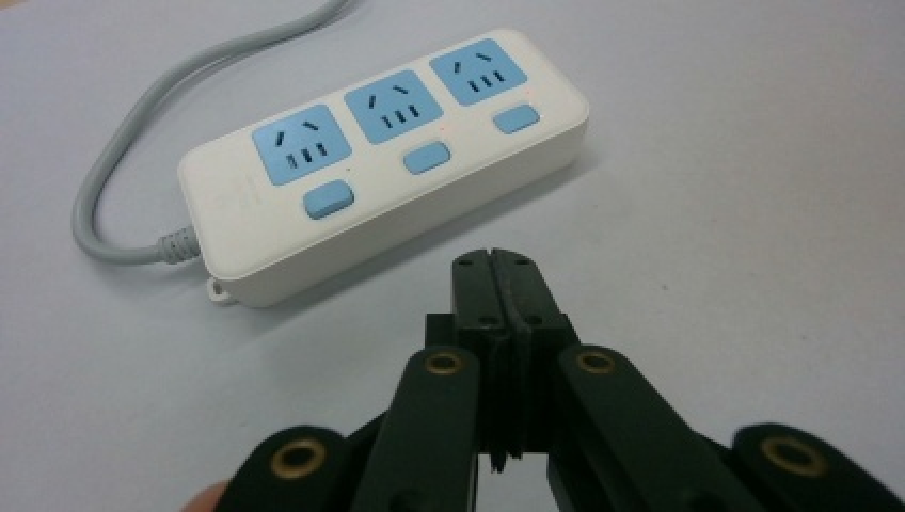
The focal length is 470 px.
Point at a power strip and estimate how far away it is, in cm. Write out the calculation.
Pixel: (312, 188)
Endpoints: (199, 240), (574, 86)
Apparent size = √((574 - 199)² + (240 - 86)²) = 405 px
Real size ≈ 16.5 cm
Depth = focal length · real size / apparent size = 470 · 16.5 / 405 = 19.1 cm
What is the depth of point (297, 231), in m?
0.172
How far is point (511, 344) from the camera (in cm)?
8.2
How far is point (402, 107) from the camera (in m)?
0.198
